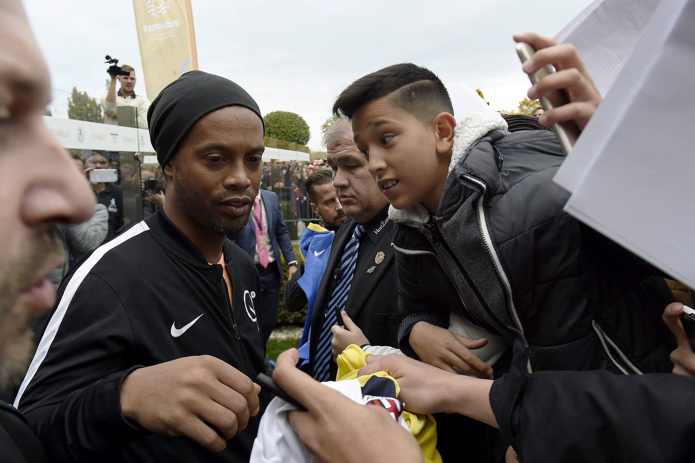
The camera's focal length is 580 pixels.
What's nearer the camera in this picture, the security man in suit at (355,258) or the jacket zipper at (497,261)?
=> the jacket zipper
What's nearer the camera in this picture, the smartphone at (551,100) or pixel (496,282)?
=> the smartphone at (551,100)
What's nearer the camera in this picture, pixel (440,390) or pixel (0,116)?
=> pixel (0,116)
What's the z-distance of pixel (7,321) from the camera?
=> 497 mm
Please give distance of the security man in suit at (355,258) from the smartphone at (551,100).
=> 1006 mm
